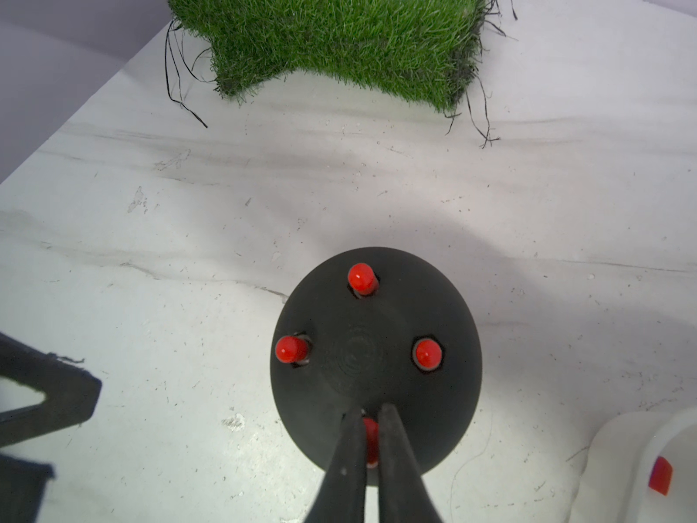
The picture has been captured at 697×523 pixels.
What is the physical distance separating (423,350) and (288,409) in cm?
7.0

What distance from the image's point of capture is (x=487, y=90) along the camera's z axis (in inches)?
11.03

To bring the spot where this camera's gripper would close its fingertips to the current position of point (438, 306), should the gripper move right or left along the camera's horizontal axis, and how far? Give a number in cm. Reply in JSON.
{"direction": "right", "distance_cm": 3.5}

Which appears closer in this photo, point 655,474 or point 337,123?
point 655,474

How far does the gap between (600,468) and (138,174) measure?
46.3 centimetres

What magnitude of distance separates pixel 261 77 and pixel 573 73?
0.328 metres

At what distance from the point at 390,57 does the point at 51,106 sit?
0.449 metres

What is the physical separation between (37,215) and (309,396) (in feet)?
1.349

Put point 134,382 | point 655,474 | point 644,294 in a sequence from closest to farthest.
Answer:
point 655,474
point 644,294
point 134,382

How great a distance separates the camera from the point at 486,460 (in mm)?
199

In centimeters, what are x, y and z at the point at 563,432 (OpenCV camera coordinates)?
(14.8, 10.9, 19.4)

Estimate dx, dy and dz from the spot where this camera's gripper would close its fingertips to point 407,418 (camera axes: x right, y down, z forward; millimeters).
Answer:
(17, 10, 23)

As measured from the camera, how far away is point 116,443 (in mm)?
258

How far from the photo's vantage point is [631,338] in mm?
200

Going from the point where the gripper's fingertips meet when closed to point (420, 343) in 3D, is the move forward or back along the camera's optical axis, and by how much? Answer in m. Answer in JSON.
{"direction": "forward", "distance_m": 0.018}

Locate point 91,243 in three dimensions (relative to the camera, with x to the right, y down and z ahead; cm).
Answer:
(-26.6, -1.8, 32.4)

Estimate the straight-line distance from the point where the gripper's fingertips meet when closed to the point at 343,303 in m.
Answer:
0.049

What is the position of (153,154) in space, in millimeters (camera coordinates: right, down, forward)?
(-219, -113, 345)

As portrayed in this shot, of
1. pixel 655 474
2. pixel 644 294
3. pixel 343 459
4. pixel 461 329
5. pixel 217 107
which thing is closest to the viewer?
pixel 343 459

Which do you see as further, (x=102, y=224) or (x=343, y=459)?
(x=102, y=224)

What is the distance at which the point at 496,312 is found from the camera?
0.224m

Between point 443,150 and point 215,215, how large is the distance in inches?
9.11

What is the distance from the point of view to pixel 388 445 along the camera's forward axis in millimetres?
76

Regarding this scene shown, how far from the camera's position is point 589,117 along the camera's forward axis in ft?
0.825

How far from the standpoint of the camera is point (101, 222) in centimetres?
33.0

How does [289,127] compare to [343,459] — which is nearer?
[343,459]

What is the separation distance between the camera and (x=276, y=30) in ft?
0.964
